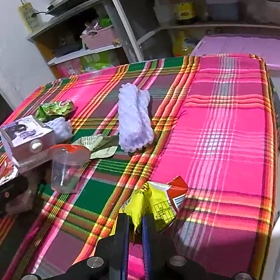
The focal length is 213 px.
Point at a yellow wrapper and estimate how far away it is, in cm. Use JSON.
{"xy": [154, 203], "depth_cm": 13.0}
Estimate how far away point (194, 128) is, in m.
0.21
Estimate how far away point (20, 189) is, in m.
0.20
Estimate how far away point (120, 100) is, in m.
0.25
